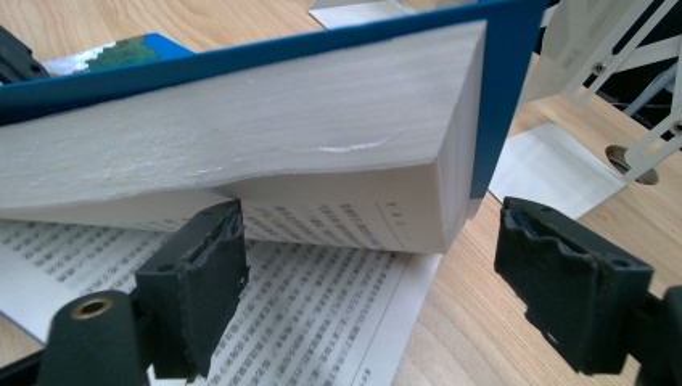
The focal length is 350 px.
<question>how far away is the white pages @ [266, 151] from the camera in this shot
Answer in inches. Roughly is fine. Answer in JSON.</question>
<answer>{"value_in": 4}</answer>
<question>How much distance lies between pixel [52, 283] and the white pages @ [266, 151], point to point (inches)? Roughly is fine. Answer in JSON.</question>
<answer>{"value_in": 5}</answer>
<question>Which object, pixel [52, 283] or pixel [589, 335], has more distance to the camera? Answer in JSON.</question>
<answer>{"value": "pixel [52, 283]"}</answer>
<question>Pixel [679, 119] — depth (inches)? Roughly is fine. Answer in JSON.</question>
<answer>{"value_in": 10}</answer>
